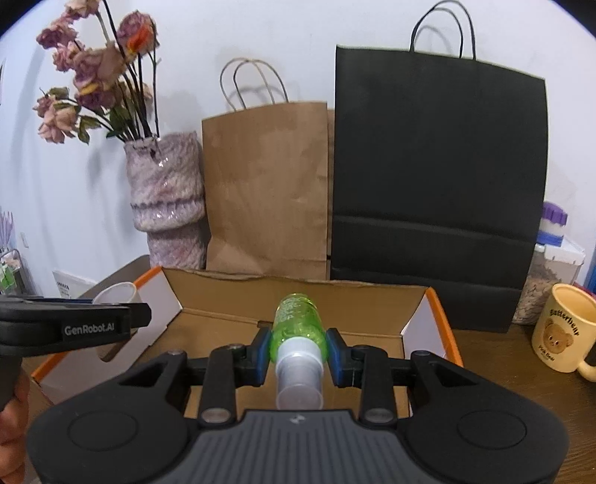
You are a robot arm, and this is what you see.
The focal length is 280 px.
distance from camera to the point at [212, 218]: 434 millimeters.
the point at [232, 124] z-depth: 359 millimeters.
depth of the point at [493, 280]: 274 millimeters.
